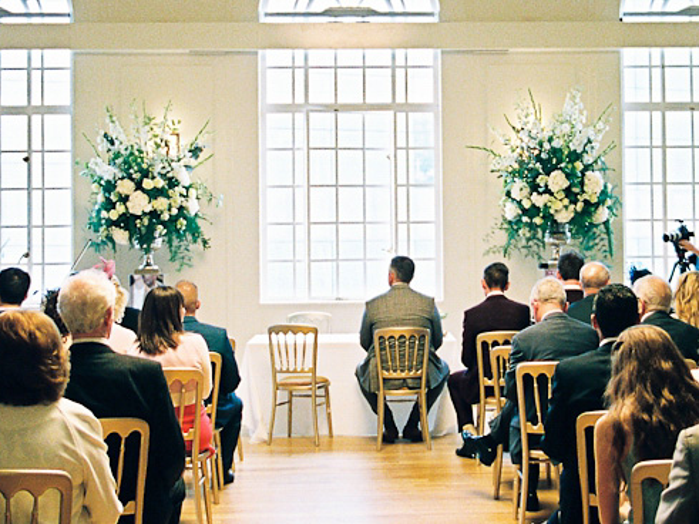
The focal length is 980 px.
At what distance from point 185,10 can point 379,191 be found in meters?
2.62

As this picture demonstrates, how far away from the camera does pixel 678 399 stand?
298cm

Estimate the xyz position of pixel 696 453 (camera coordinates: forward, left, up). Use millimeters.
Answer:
(2209, -776, -426)

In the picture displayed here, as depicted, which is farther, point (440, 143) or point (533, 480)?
point (440, 143)

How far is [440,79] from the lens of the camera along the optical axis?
31.4 ft

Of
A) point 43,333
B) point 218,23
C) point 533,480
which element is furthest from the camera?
point 218,23

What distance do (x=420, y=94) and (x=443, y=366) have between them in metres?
3.46

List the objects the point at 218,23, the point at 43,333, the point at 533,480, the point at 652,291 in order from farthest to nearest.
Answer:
the point at 218,23 → the point at 533,480 → the point at 652,291 → the point at 43,333

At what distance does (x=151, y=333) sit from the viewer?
518 cm

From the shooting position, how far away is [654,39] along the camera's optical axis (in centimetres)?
956

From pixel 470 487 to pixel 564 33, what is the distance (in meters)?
5.06

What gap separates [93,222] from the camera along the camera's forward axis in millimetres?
8732

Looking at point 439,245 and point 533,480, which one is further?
point 439,245

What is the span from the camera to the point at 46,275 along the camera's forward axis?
32.0 feet

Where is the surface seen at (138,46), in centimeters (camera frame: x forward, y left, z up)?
(928, 202, 207)

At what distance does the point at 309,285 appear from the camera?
391 inches

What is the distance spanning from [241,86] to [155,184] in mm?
1456

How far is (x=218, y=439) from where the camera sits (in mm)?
5905

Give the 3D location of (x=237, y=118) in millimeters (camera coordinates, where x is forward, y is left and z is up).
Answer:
(9473, 1097, 1396)

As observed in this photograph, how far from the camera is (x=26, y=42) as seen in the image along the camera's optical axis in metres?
9.36

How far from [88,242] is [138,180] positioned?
3.41 ft

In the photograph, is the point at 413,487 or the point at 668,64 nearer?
the point at 413,487

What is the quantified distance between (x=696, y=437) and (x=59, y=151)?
28.0 ft
